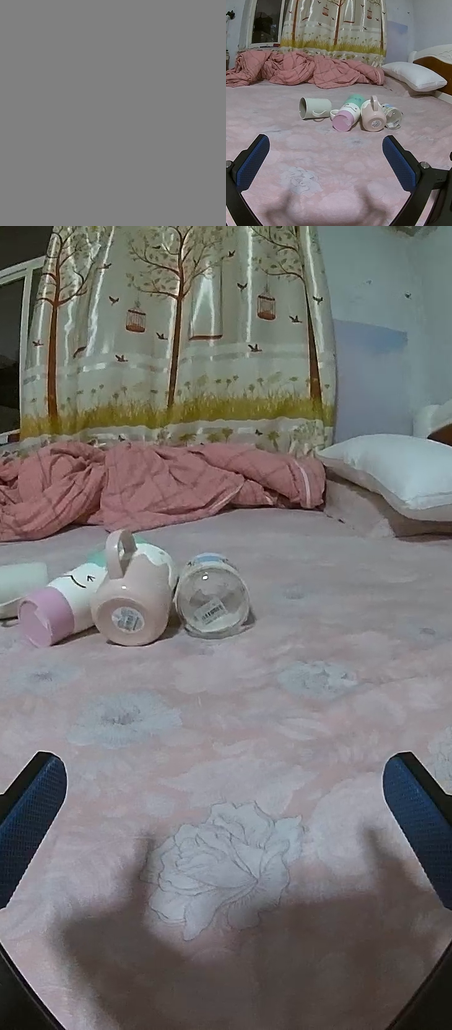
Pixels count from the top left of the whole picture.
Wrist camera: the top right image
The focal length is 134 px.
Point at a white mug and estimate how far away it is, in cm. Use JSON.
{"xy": [315, 108], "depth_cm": 48.6}
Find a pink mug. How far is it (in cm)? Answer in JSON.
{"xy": [373, 118], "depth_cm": 41.1}
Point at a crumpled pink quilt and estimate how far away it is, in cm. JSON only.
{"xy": [299, 70], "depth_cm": 111.8}
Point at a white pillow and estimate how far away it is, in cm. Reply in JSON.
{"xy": [413, 77], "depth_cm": 89.3}
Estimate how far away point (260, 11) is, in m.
1.447
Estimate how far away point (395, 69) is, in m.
1.149
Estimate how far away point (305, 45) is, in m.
1.373
